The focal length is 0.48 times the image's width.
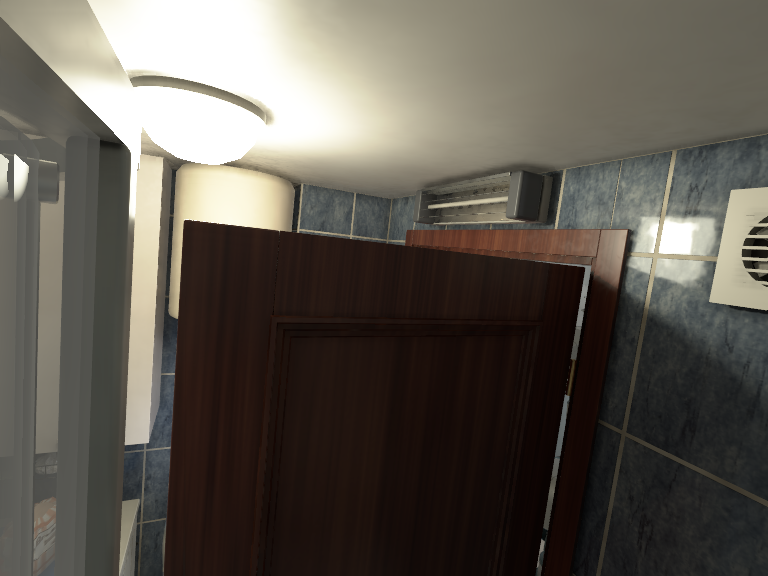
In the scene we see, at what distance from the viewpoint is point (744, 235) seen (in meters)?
0.552

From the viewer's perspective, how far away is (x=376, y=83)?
0.538 m

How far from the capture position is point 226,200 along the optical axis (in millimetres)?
1246

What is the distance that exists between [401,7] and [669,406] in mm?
729

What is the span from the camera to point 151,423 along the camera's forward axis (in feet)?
4.624

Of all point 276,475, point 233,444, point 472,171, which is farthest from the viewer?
point 472,171

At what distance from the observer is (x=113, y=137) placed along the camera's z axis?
18.9 centimetres

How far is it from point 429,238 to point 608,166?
673 millimetres

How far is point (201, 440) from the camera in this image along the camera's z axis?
1.657 ft

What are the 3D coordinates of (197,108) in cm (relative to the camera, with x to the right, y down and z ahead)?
(-30.4, -29.2, 62.3)

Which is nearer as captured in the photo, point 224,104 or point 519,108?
point 519,108

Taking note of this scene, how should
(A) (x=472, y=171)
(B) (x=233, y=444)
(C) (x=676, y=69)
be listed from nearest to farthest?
1. (C) (x=676, y=69)
2. (B) (x=233, y=444)
3. (A) (x=472, y=171)

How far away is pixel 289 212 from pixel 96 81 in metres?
1.315

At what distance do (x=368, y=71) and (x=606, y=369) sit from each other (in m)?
0.691

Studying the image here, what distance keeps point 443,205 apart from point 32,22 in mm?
1166

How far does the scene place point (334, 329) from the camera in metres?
0.573

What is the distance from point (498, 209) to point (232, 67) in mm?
721

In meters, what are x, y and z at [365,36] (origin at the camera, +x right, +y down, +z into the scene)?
(-0.020, -0.277, 0.422)

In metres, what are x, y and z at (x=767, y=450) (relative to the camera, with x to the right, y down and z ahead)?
(0.543, 0.230, 0.541)

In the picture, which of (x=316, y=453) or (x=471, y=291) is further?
(x=471, y=291)

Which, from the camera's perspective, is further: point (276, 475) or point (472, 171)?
point (472, 171)

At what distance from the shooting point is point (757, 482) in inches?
21.61

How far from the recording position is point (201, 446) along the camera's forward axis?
1.661ft
